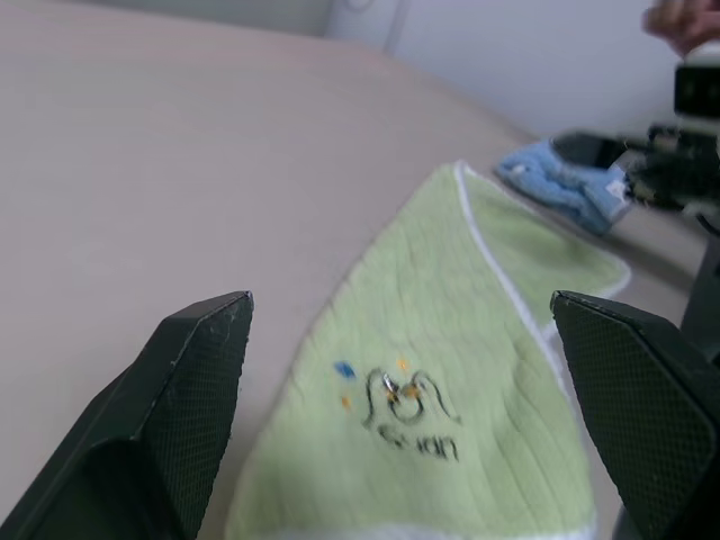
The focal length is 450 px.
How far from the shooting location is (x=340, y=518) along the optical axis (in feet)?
0.528

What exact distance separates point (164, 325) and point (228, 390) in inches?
0.79

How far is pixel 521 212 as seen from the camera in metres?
0.435

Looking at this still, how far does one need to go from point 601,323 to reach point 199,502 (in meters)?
0.078

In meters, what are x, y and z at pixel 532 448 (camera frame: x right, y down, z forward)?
(0.082, 0.084, 0.210)

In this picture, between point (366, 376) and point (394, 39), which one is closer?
point (366, 376)

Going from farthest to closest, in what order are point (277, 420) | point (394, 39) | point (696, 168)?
point (394, 39)
point (696, 168)
point (277, 420)

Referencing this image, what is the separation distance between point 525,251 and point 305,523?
11.34 inches

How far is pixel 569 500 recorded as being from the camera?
0.633ft

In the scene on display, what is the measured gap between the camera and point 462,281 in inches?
12.10

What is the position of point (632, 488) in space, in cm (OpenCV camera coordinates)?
(4.6, 3.6, 7.3)

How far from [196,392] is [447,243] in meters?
0.291

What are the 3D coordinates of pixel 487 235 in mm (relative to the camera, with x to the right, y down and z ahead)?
(107, -30, 372)

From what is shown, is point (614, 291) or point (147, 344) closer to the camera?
point (147, 344)

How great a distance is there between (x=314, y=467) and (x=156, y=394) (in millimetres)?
127

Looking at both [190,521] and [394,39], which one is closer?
[190,521]

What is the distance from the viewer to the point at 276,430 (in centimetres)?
17.9

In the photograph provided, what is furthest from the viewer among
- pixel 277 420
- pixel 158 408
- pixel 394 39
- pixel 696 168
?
pixel 394 39

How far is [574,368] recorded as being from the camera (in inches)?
3.73

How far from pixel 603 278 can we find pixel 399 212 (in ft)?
0.599

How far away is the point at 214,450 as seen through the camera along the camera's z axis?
3.07 inches

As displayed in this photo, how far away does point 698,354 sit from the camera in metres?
0.068

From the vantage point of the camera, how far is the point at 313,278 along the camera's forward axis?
26.8cm
